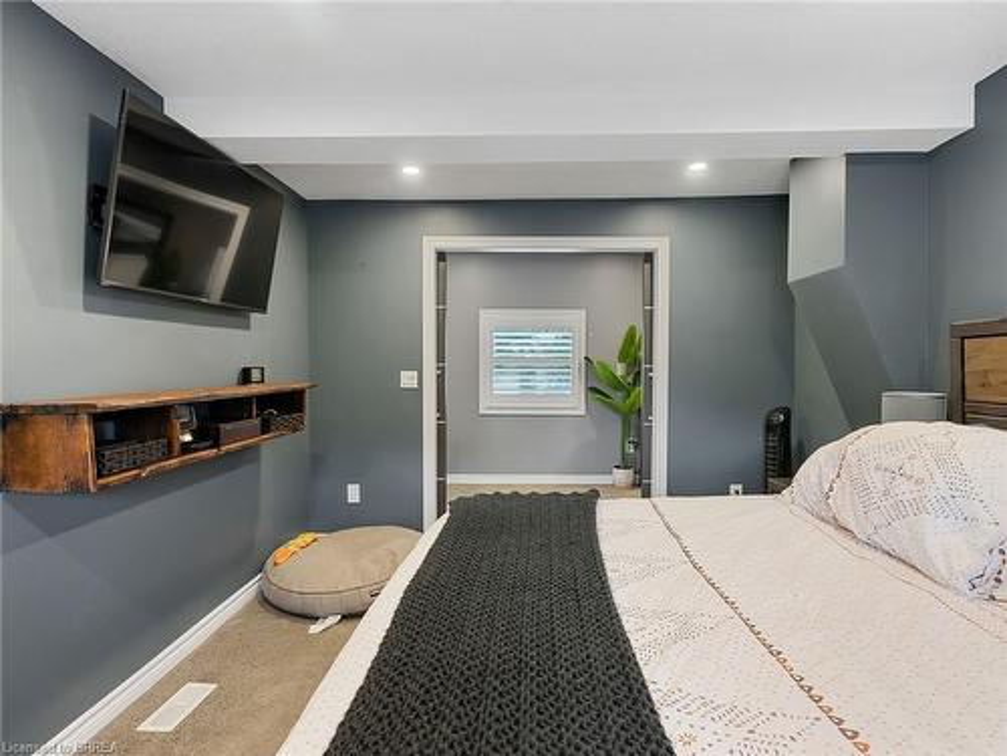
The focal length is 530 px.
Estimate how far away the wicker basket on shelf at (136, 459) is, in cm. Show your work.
Opposite edges: (96, 464), (168, 445)
Physical size ≈ 23.9 cm
Size in the image = √((168 - 96)² + (464 - 445)²) = 74 px
Depth = focal length · physical size / size in the image = 530 · 23.9 / 74 = 171.2 cm
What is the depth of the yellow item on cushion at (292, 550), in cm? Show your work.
Opposite edges: (272, 564), (319, 533)
Physical size ≈ 31.2 cm
Size in the image = √((319 - 272)² + (564 - 533)²) = 56 px
Depth = focal length · physical size / size in the image = 530 · 31.2 / 56 = 295.3 cm
